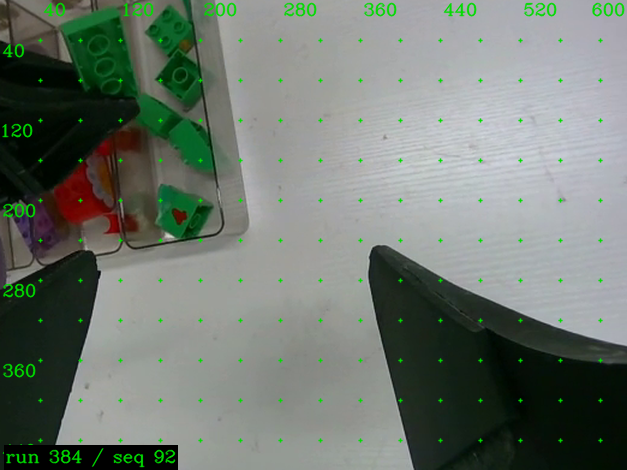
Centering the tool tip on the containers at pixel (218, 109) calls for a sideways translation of 0.02 metres to the left.
